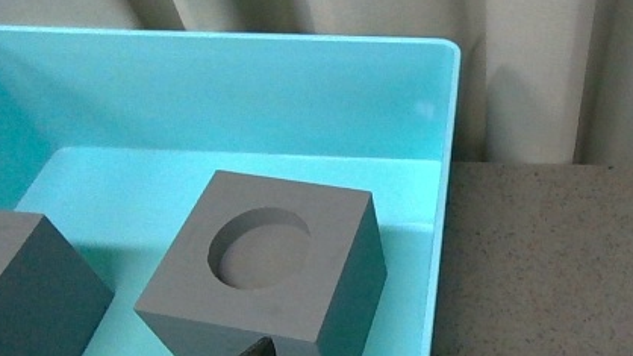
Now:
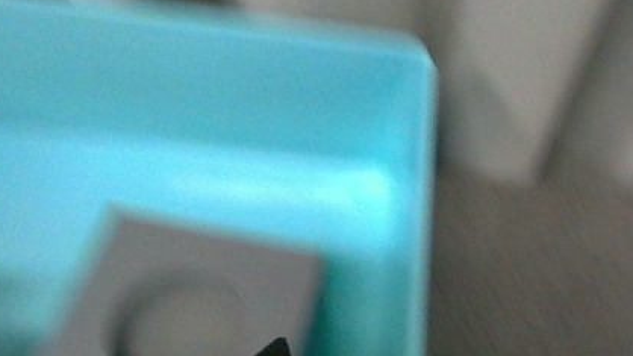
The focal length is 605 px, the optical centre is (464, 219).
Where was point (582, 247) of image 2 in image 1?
[612, 212]
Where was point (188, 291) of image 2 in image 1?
[270, 227]
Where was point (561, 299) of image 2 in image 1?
[592, 253]
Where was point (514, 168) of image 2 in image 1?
[549, 152]
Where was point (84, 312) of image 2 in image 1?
[195, 236]
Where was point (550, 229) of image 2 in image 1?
[582, 198]
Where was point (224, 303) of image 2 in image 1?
[296, 233]
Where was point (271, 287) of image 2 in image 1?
[330, 216]
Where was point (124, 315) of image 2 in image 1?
[223, 239]
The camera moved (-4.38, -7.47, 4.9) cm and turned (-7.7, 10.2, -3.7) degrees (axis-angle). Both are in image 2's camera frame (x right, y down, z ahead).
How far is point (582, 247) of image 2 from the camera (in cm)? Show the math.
In image 1: (612, 212)
Lens distortion: small
With the camera's turn undone = (612, 212) rotated by (7.7, -10.2, 3.7) degrees = (505, 137)
Disparity in y = 137 - 247 = -110 px
Pixels from centre = 137 - 219 = -82 px
Depth = (focal length · move down - pixels from centre · move ahead) / disparity = (605 · (-7.47) - (-82) · 4.9) / (-110) = (-4519.35 - (-401.8)) / (-110) = -4117.55 / (-110) = 37.4 cm
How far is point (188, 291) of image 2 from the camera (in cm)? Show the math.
In image 1: (270, 227)
Lens distortion: small
With the camera's turn undone = (270, 227) rotated by (7.7, -10.2, 3.7) degrees = (143, 125)
Disparity in y = 125 - 291 = -166 px
Pixels from centre = 125 - 219 = -94 px
Depth = (focal length · move down - pixels from centre · move ahead) / disparity = (605 · (-7.47) - (-94) · 4.9) / (-166) = (-4519.35 - (-460.6)) / (-166) = -4058.75 / (-166) = 24.5 cm
